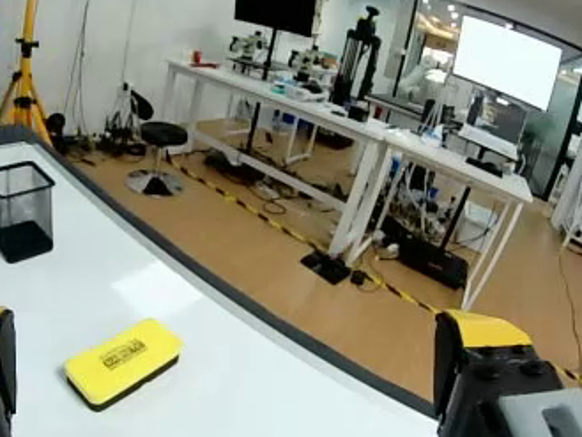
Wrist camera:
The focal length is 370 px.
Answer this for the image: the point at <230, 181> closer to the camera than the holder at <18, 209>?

Nope.

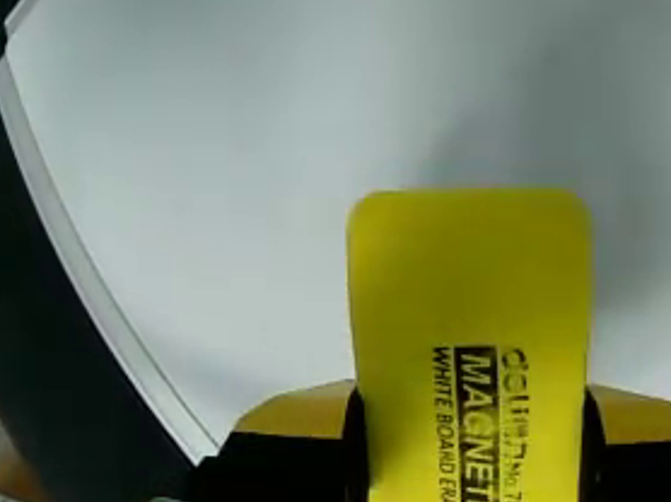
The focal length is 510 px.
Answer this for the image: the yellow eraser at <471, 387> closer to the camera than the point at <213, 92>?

Yep.

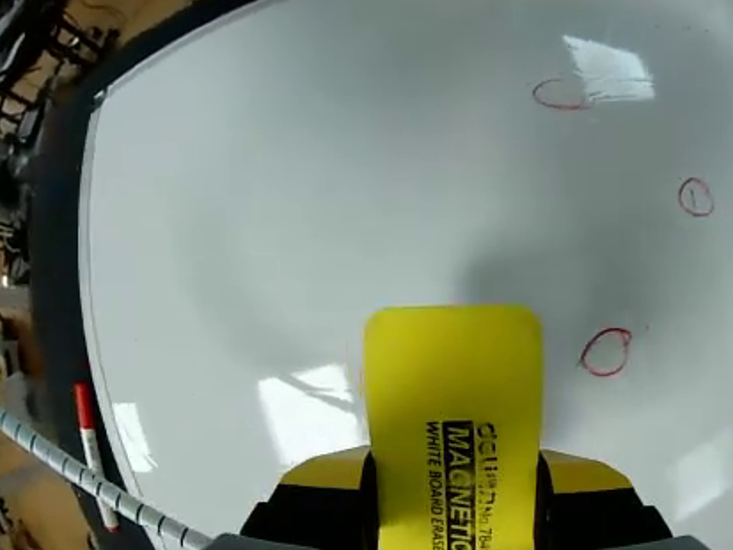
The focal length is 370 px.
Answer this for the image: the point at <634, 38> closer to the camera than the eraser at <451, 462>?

Nope.

